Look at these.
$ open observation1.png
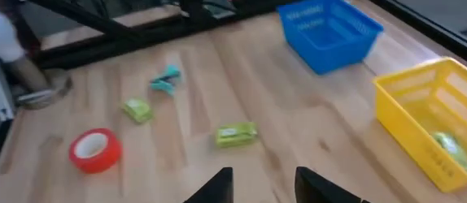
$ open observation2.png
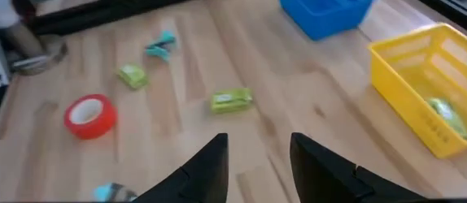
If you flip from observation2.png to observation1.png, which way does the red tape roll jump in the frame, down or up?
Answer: down
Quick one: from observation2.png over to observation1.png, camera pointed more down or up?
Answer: up
